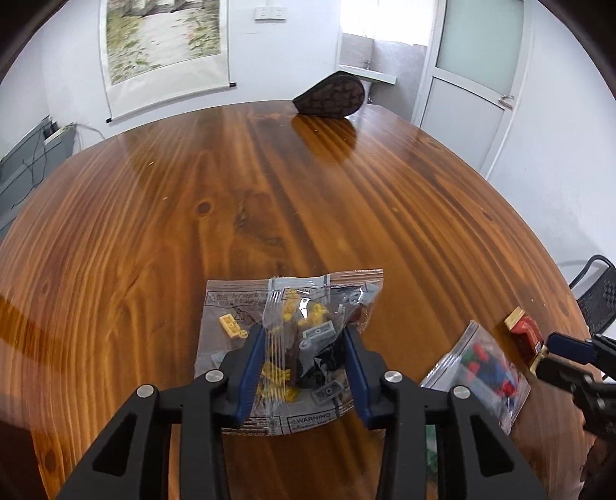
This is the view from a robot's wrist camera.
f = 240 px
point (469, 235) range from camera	0.21 m.
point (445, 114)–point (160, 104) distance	1.90 m.
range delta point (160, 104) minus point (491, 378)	0.81 m.
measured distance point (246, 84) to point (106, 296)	1.41 m.
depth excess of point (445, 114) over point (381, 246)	1.05 m.
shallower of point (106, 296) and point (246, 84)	Point (106, 296).
